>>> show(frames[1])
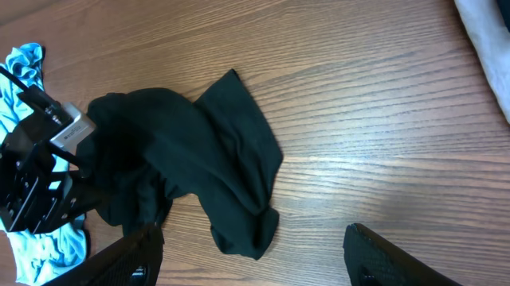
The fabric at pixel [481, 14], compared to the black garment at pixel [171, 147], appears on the right side in the image.
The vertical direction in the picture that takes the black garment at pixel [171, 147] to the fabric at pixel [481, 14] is up.
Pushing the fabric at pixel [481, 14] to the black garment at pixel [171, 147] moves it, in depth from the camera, farther
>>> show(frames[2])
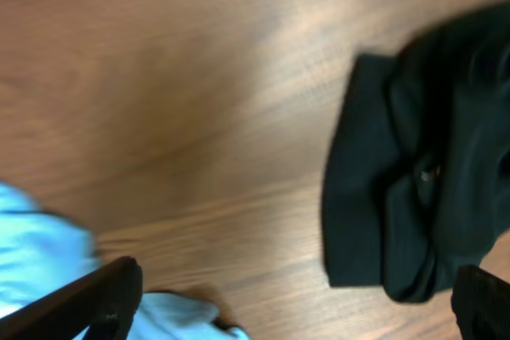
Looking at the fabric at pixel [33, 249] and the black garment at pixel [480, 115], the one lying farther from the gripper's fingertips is the fabric.
